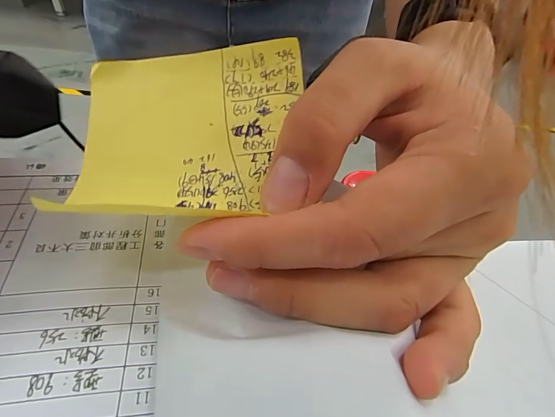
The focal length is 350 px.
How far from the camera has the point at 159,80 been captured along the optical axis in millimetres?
123

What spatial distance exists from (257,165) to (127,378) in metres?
0.071

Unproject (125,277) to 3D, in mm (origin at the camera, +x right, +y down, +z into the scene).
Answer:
(-50, 23, 114)

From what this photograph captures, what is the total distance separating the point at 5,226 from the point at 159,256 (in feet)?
0.183

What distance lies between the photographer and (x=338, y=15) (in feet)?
1.353

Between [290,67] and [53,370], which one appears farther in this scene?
[290,67]

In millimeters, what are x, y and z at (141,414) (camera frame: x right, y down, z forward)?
(-34, 52, 88)

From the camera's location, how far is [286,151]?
0.093 m

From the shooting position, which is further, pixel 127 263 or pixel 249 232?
pixel 127 263

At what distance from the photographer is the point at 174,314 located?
0.101 meters

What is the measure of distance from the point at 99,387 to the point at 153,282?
0.107ft

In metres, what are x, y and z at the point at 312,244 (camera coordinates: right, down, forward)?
(0.008, 0.009, 0.082)

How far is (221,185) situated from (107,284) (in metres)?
0.049

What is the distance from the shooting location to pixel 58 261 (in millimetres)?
116

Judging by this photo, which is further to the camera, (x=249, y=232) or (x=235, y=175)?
(x=235, y=175)

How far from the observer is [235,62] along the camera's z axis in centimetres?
12.1

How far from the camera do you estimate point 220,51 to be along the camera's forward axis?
121 millimetres

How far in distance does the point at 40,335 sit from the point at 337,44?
0.429 metres

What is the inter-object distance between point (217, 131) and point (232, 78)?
0.068 ft

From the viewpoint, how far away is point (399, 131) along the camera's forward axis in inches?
4.02

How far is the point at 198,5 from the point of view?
39.9 centimetres
